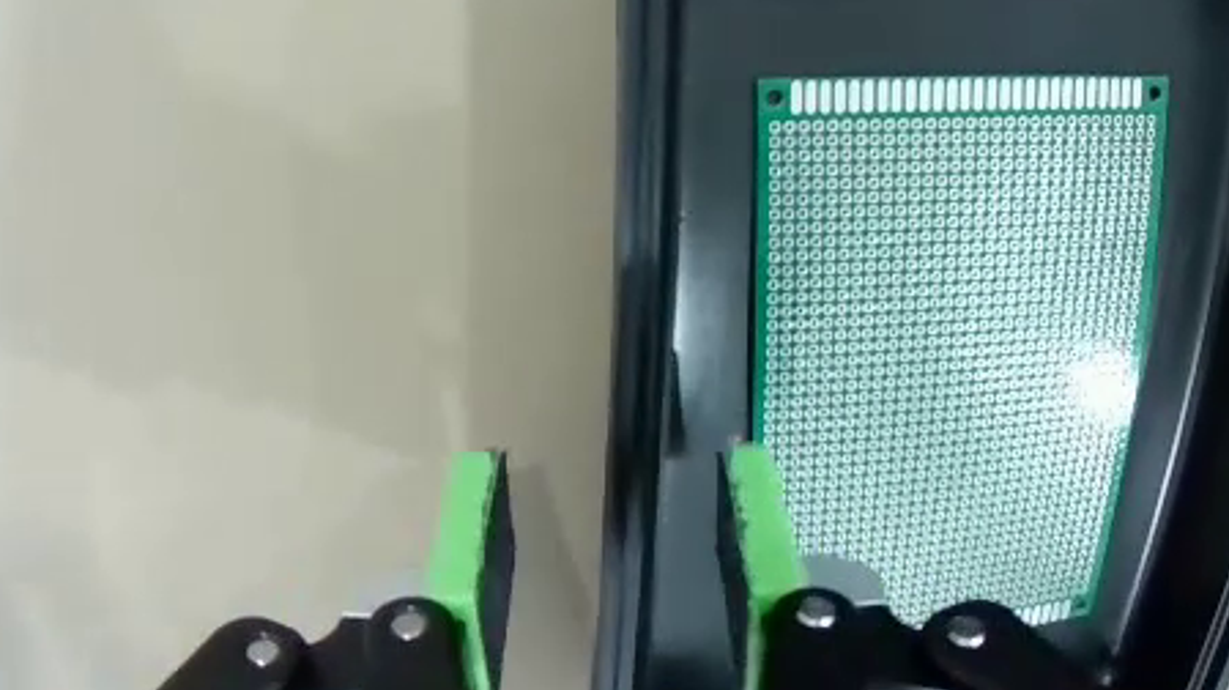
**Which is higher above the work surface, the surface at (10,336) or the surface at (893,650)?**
the surface at (893,650)

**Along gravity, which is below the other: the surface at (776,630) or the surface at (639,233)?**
the surface at (639,233)

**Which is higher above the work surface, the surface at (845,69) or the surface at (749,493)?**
the surface at (749,493)

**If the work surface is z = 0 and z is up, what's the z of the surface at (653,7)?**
approximately 1.2 inches

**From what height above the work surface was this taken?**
approximately 6.4 inches

